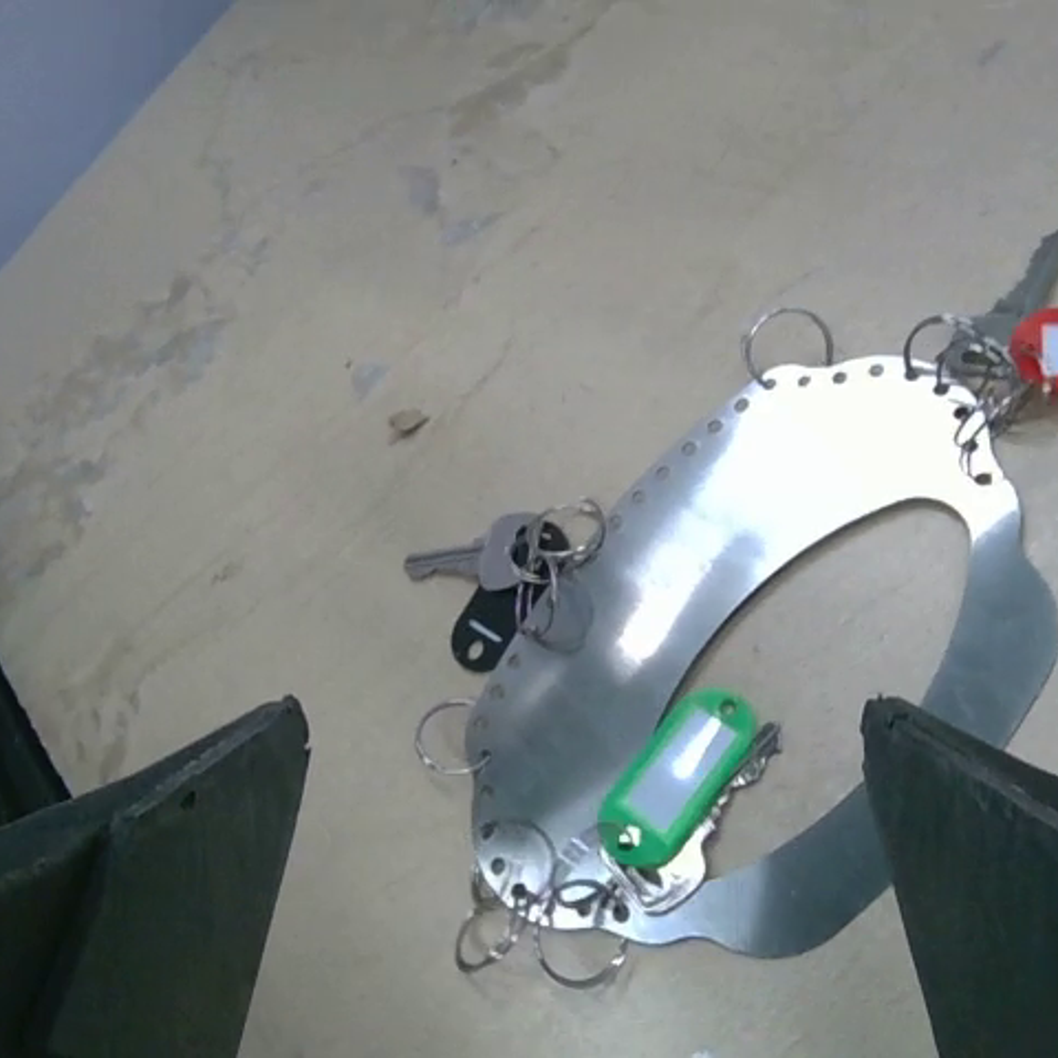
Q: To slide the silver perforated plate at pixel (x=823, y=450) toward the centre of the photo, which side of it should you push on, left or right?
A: right
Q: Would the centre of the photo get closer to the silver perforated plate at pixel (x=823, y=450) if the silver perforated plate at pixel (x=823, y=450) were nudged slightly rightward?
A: no
